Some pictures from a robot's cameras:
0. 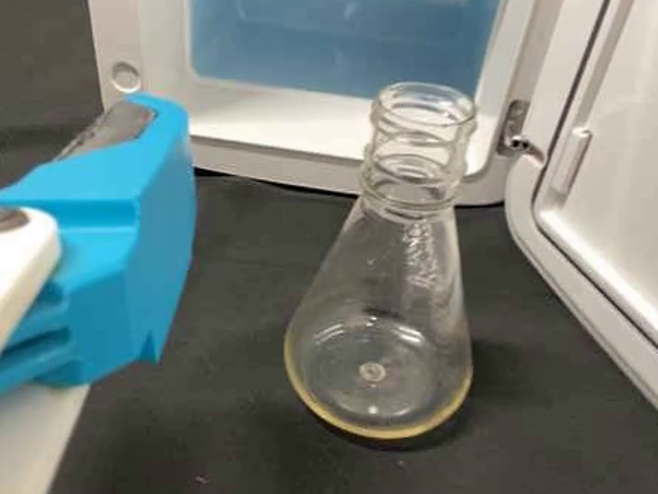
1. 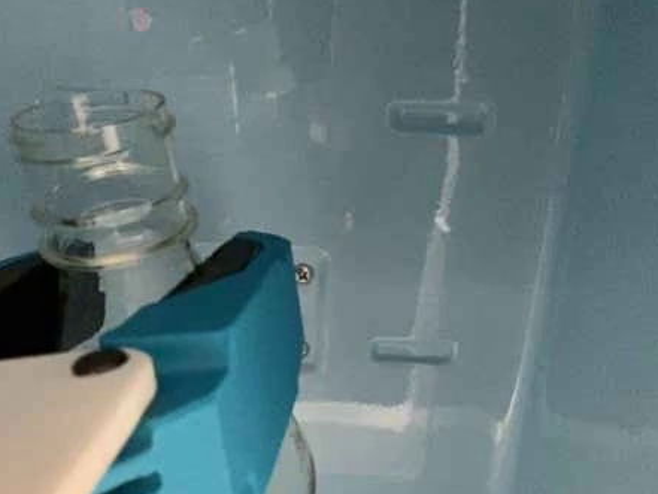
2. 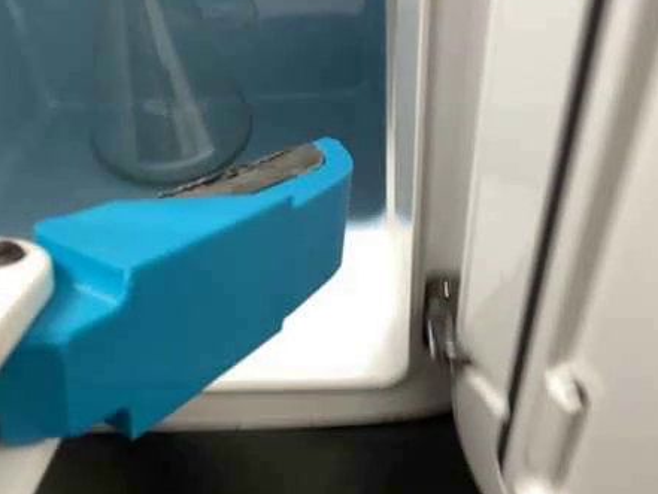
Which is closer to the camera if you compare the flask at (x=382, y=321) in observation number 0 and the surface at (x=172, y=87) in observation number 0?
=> flask at (x=382, y=321) in observation number 0
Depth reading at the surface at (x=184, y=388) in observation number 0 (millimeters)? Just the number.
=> 287
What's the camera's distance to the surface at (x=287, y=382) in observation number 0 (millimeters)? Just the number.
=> 295
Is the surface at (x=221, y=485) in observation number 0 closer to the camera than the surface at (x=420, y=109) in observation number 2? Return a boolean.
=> false
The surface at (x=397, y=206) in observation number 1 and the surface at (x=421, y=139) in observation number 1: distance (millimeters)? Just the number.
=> 21
